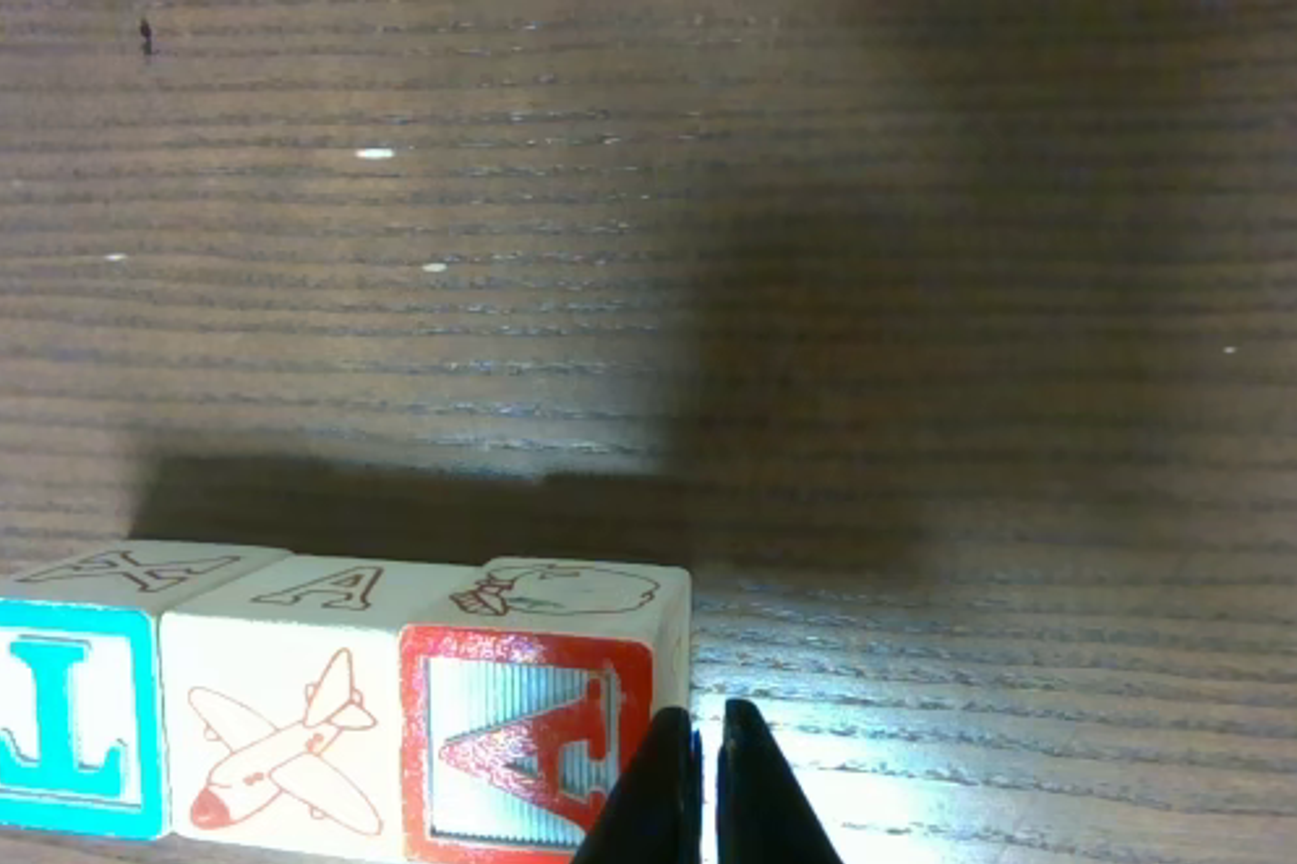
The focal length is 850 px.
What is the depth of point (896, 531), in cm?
11.7
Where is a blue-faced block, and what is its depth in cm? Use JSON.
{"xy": [48, 630], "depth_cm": 10.1}
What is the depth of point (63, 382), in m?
0.130
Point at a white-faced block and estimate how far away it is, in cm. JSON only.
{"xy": [277, 648], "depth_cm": 9.9}
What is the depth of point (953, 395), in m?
0.113
